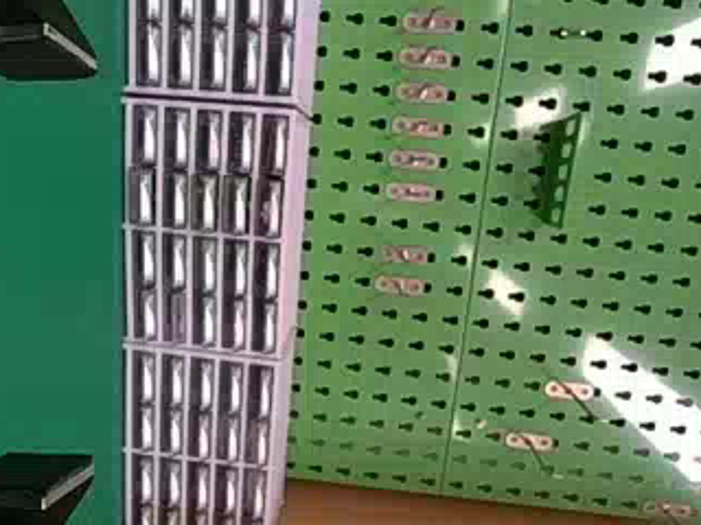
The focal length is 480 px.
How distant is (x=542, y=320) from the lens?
772mm

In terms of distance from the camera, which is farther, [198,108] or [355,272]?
[355,272]

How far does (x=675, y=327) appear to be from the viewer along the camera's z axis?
0.77m

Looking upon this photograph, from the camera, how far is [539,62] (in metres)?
0.70

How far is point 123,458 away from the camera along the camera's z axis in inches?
26.50

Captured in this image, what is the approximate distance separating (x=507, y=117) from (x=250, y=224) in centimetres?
41.7

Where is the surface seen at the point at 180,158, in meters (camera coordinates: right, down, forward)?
(-0.217, -0.133, 0.596)

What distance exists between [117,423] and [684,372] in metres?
0.88

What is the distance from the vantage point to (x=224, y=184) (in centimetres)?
59.3

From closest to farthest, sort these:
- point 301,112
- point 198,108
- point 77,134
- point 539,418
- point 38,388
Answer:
point 38,388, point 77,134, point 198,108, point 301,112, point 539,418

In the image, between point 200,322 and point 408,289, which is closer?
point 200,322

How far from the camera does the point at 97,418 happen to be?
0.59 meters

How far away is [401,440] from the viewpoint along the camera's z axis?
822 millimetres

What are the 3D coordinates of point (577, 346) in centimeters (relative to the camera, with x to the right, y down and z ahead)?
(36.7, 13.7, 77.7)

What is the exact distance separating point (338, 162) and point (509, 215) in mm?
278

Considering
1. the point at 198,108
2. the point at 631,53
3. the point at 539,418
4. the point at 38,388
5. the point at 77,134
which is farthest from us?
the point at 539,418

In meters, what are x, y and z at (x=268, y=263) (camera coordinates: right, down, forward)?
(-0.108, 0.001, 0.618)

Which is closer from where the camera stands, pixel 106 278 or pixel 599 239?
pixel 106 278

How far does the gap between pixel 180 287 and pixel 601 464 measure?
2.456 ft

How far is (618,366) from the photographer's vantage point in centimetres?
78.0

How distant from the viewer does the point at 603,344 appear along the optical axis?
0.78 metres

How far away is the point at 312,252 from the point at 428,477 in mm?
448

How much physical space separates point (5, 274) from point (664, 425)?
0.96 m
